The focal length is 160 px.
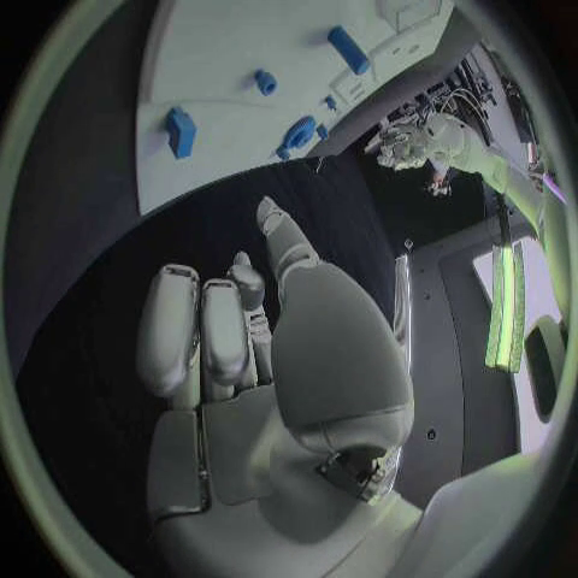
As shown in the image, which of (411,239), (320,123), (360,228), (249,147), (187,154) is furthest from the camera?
(411,239)

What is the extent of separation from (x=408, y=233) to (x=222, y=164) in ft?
10.430

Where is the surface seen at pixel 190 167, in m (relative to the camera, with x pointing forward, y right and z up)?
(0.136, -0.099, 0.102)

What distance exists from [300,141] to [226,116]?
5.89 inches

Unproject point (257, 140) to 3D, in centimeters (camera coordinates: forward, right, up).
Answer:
(18.0, -3.8, 15.8)

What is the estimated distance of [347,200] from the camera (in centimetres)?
141.0

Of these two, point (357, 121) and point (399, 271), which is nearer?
point (357, 121)

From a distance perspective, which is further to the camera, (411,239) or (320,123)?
(411,239)

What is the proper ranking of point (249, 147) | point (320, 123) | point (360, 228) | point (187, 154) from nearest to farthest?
1. point (187, 154)
2. point (249, 147)
3. point (320, 123)
4. point (360, 228)

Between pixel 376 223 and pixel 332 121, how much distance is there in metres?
2.211

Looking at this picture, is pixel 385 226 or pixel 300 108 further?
pixel 385 226

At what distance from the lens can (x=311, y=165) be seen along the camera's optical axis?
1072mm

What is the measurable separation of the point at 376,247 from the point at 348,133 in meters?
1.664

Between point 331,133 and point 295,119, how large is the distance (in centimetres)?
20.6

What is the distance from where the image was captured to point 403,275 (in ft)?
7.428

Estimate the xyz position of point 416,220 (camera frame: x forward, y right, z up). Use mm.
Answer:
(2142, 2227, 928)

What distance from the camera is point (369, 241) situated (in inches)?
63.94

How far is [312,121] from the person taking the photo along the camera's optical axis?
0.197 meters

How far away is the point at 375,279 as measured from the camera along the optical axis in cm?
154.0

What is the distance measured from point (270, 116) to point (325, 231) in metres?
0.911

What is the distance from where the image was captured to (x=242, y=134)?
0.487 ft

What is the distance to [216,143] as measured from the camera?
0.433 feet

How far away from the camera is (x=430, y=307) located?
1.541m
